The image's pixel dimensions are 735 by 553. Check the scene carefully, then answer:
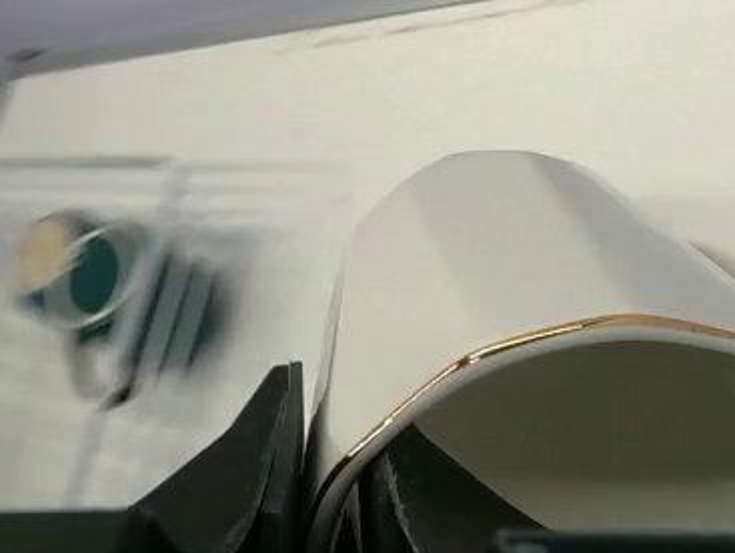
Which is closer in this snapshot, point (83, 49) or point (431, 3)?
point (431, 3)

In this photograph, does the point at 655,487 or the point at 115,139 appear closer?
the point at 655,487

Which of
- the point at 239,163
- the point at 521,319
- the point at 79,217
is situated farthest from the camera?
the point at 239,163

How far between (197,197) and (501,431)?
20.48 inches

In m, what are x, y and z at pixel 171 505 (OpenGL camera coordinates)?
(-0.020, -0.023, -0.079)

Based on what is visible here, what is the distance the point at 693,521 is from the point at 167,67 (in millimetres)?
751

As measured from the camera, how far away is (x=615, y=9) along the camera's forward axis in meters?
0.52

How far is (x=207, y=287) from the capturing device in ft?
1.82

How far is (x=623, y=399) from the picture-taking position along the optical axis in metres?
0.16

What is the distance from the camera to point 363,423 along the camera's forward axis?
4.13 inches

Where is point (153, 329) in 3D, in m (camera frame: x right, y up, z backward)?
(-0.144, -0.035, -0.523)

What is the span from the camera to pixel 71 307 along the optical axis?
51.1 cm

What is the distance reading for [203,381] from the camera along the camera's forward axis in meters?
0.57

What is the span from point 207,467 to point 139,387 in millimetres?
530

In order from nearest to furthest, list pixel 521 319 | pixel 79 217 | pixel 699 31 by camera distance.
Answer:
pixel 521 319 < pixel 699 31 < pixel 79 217

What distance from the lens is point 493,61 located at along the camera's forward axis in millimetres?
552

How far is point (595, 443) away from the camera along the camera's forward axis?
0.537 feet

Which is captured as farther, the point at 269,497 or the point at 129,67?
the point at 129,67

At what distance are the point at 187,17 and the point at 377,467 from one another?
2.345 ft

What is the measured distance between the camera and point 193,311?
21.47 inches

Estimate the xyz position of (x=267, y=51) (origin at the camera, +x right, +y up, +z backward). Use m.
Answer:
(-0.086, 0.192, -0.668)

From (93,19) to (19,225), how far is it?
0.723 ft

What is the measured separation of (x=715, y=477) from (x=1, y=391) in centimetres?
65.7
